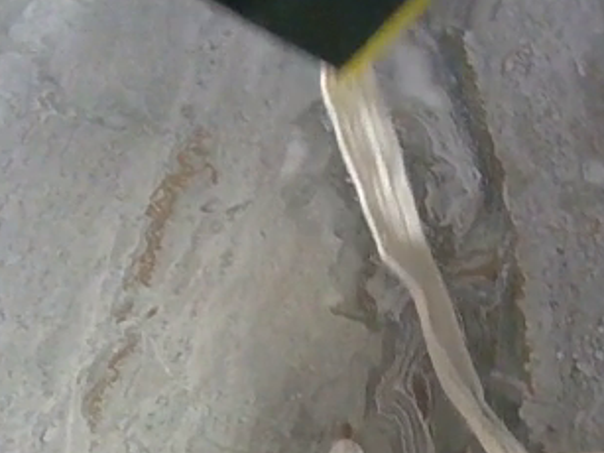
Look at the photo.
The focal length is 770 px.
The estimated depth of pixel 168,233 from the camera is 11in.
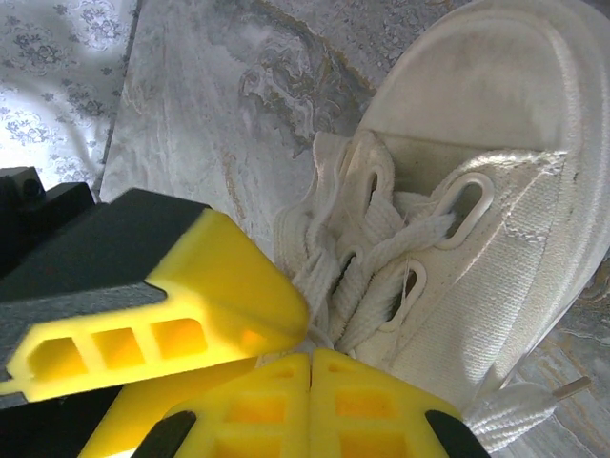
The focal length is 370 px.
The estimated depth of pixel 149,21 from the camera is 18in.
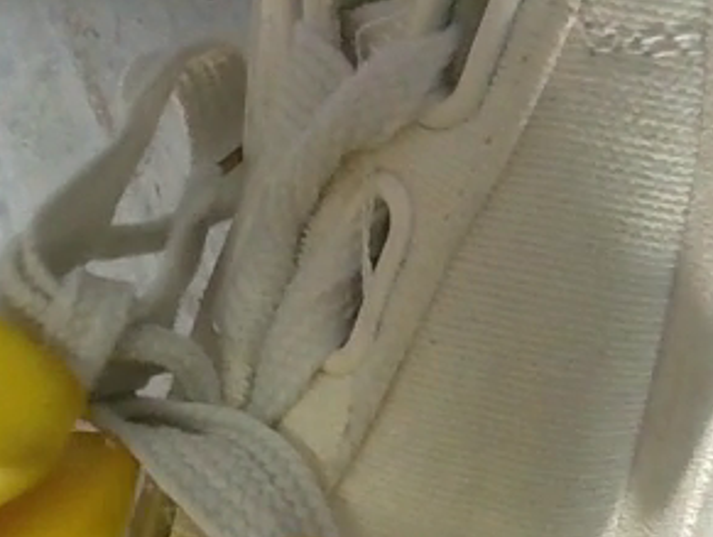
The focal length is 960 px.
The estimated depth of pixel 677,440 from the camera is 4in.
